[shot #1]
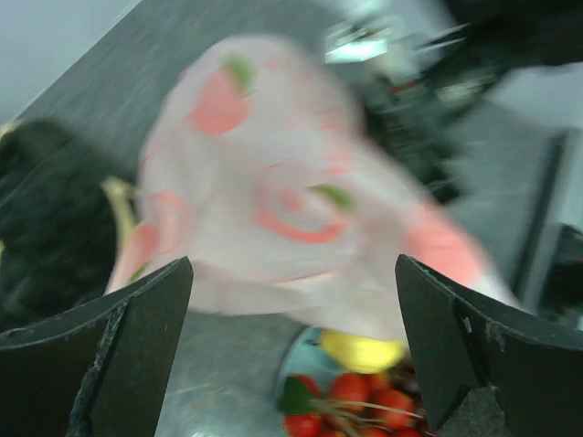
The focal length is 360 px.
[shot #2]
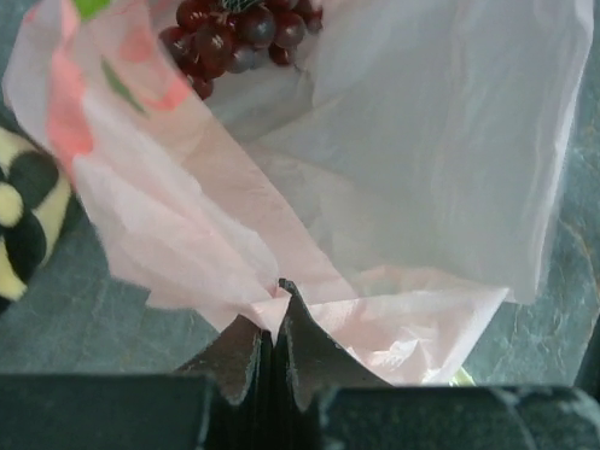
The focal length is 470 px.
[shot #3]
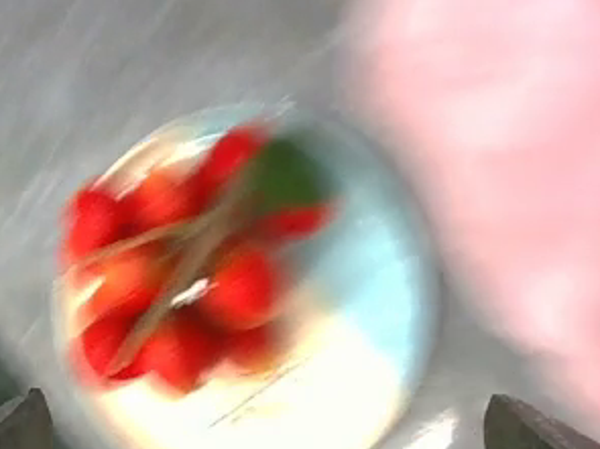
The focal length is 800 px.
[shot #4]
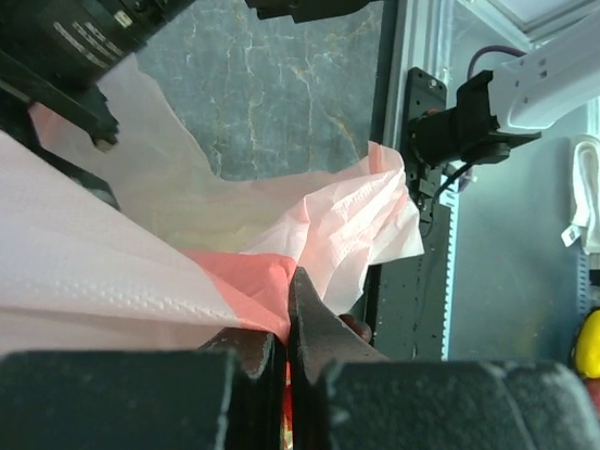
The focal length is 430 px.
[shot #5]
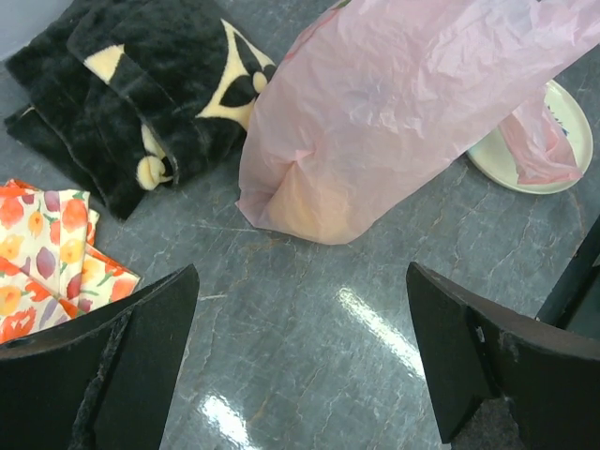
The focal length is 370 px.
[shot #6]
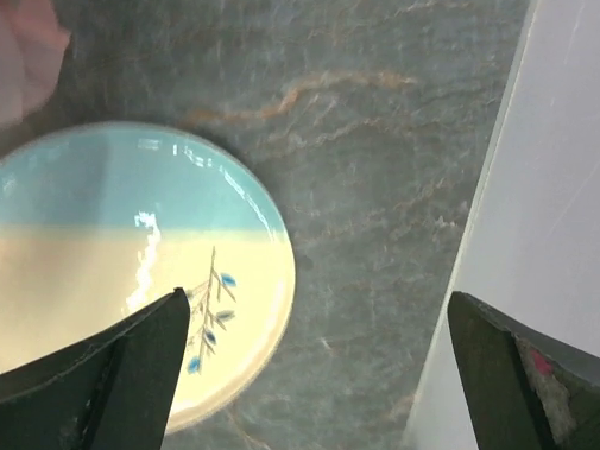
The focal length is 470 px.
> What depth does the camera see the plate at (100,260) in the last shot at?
Around 296 mm
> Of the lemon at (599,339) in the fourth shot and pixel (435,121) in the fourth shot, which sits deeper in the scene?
The lemon at (599,339) in the fourth shot
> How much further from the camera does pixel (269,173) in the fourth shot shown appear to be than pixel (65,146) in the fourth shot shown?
Around 136 mm
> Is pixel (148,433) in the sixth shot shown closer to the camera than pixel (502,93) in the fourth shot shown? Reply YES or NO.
YES
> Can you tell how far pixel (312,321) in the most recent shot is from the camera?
Around 362 mm
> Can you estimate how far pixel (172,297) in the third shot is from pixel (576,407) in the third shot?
Around 211 mm
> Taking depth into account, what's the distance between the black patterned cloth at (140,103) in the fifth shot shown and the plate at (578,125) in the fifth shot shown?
Around 596 mm
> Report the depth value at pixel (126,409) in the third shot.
Around 458 mm
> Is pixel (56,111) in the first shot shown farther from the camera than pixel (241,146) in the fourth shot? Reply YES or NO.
YES
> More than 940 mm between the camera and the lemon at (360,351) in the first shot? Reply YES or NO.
NO
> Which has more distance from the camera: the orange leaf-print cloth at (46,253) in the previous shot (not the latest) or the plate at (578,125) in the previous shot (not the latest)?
The plate
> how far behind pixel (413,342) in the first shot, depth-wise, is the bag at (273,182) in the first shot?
Around 173 mm
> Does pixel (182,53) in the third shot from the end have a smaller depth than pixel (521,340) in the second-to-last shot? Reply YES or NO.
NO
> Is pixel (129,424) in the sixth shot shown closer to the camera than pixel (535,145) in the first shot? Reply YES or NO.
YES
